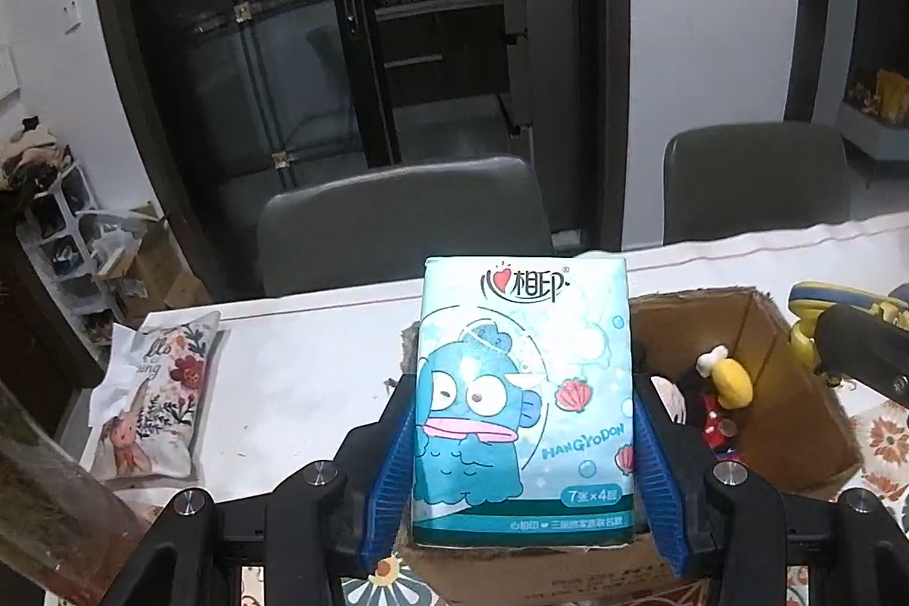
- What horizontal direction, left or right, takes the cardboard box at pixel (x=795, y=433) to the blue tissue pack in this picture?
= left
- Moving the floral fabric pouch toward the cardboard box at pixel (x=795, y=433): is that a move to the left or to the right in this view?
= right
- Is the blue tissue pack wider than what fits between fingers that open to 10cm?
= No
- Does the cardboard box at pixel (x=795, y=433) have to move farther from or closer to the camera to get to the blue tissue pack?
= closer
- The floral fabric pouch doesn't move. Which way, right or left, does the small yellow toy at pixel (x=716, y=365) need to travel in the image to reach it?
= left
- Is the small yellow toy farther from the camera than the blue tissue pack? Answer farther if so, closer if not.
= farther
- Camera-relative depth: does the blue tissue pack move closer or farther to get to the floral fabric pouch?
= farther
